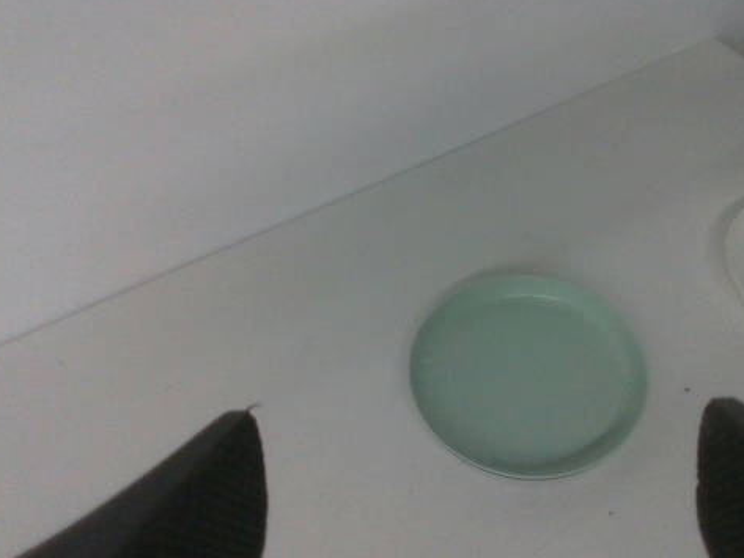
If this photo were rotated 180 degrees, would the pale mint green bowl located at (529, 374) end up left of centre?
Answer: yes
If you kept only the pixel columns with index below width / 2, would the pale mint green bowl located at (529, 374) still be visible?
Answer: no
